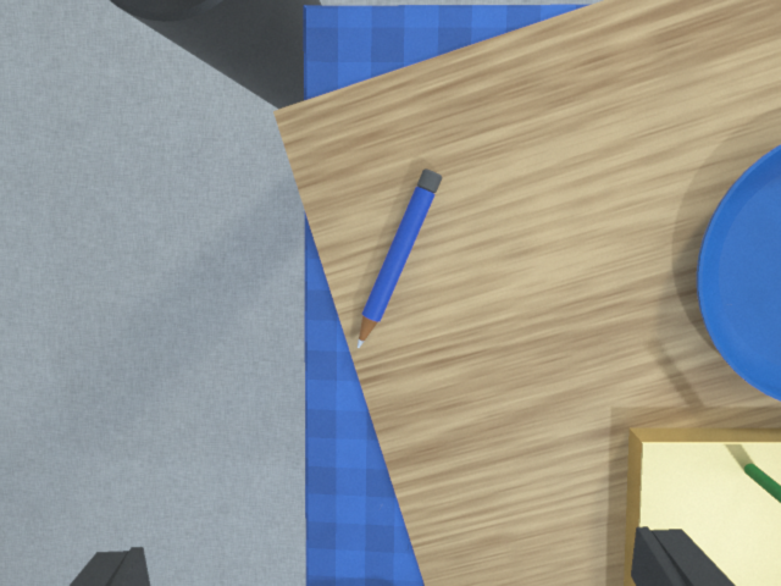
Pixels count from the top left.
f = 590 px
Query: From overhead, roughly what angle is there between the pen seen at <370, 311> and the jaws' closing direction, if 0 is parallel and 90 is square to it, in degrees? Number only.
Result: 65
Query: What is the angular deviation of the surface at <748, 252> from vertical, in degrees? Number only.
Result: 90
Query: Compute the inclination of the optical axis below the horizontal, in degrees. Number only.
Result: 81
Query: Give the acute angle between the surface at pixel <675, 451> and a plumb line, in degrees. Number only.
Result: 90
